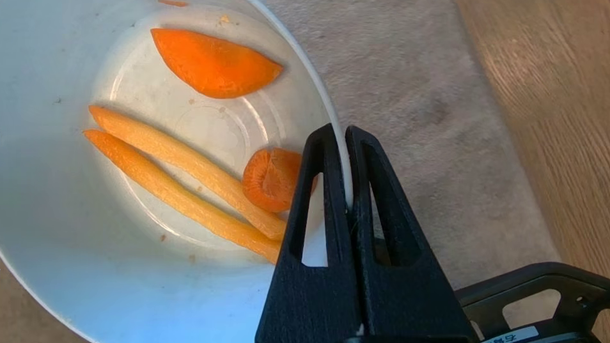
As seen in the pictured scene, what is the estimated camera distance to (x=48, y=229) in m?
0.143

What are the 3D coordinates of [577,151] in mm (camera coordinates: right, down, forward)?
(469, -35, 695)

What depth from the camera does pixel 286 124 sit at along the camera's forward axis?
143 mm

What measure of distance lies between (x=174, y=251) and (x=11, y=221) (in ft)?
0.179

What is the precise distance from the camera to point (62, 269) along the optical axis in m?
0.140

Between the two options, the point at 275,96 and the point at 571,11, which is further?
the point at 571,11

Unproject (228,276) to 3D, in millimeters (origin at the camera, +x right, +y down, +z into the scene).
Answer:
(-28, 39, 154)

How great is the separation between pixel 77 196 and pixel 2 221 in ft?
0.080

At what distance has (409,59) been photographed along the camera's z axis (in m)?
0.701

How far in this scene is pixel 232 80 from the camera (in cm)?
13.4

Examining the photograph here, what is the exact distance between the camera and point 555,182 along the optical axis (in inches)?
28.11

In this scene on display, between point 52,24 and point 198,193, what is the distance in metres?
0.072

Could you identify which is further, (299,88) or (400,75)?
(400,75)

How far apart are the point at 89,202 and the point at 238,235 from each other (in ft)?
0.189

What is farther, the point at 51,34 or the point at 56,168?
the point at 56,168

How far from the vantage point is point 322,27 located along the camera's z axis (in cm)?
71.3

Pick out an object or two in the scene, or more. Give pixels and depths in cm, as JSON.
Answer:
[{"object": "dish", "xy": [45, 190], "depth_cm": 14.3}, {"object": "scraps", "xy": [212, 63], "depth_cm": 13.4}, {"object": "rug", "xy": [384, 5], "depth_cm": 68.7}]

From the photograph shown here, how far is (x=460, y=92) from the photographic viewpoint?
0.700 m
